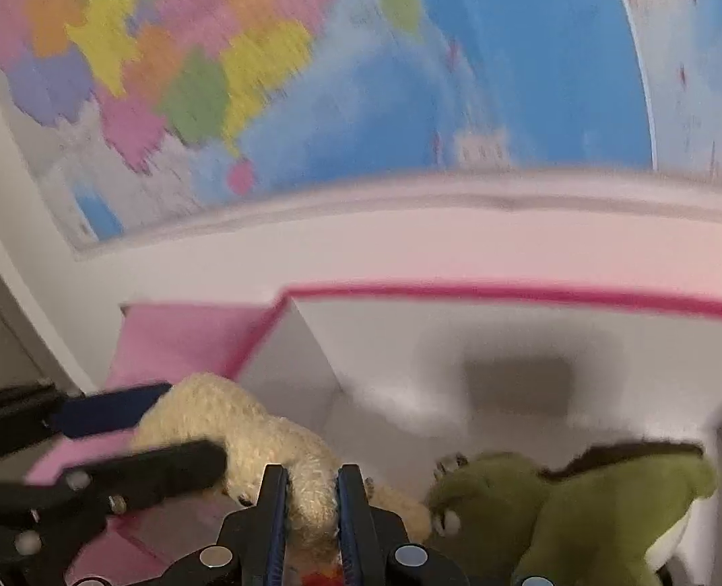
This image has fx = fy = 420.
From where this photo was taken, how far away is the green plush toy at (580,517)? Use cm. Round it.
Approx. 12 centimeters.
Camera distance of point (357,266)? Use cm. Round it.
Approx. 30 centimeters.
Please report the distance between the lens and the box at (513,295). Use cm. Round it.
Approx. 19 centimeters.
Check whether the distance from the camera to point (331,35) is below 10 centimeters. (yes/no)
No.
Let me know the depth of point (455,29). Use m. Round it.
Approx. 0.17 meters.
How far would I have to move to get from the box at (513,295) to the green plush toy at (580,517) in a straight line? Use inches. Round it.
Approx. 4 inches.
